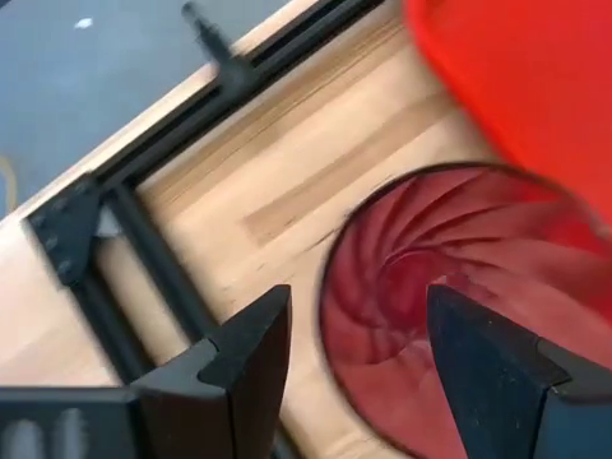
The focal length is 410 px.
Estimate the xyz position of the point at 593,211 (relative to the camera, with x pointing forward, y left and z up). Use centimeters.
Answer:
(25.5, -18.6, 1.2)

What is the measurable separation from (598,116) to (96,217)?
13.79 inches

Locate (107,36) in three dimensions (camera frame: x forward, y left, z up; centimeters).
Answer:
(139.8, 65.5, 64.1)

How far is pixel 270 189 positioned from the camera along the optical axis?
0.298 metres

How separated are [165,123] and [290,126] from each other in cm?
8.9

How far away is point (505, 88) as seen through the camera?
0.274m

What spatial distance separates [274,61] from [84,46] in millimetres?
1416

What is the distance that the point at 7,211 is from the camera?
139.7cm

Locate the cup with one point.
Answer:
[480, 296]

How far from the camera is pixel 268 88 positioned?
0.306 meters

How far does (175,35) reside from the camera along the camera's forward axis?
135.3 centimetres

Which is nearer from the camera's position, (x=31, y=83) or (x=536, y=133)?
(x=536, y=133)

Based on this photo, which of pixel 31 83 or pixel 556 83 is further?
pixel 31 83

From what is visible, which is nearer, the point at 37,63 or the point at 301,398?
the point at 301,398

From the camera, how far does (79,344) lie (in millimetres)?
297

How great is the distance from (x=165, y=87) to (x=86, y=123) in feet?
0.954

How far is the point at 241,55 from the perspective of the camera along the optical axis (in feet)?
0.931

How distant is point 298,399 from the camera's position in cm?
27.8
